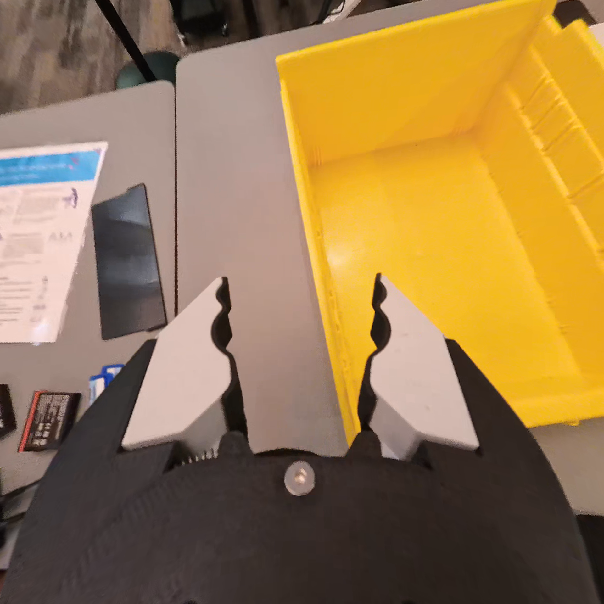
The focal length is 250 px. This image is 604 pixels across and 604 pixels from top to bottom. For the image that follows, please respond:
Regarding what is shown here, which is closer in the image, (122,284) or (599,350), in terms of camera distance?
(599,350)

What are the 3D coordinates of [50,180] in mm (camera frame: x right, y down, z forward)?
(-344, -166, 347)

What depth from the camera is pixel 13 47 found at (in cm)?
157.4

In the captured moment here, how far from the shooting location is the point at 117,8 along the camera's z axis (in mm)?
1580

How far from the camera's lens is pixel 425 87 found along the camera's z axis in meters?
0.228

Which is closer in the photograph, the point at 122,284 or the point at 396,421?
the point at 396,421

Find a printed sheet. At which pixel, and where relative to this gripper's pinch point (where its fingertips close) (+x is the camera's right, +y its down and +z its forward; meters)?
(42, 235), offset (-0.331, -0.070, 0.172)

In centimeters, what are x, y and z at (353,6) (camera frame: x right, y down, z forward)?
(21.4, -123.5, 106.0)

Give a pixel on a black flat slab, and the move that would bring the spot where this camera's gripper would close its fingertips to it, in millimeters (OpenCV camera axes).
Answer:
(127, 261), offset (-206, -32, 148)

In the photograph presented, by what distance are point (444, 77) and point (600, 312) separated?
0.229 m

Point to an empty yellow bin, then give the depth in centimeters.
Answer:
(441, 245), 24.8 centimeters

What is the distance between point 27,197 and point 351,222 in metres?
0.435

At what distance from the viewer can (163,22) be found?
150.1 cm

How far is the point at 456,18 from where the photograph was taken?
0.618ft

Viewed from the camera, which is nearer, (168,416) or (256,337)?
(168,416)

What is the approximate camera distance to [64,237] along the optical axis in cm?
32.0

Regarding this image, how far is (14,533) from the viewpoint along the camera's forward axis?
23.2 centimetres

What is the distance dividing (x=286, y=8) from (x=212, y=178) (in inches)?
73.55

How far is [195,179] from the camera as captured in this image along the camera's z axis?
0.997 feet

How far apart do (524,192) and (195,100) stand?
1.306ft

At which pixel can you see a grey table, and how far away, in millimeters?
[242, 163], 304 millimeters
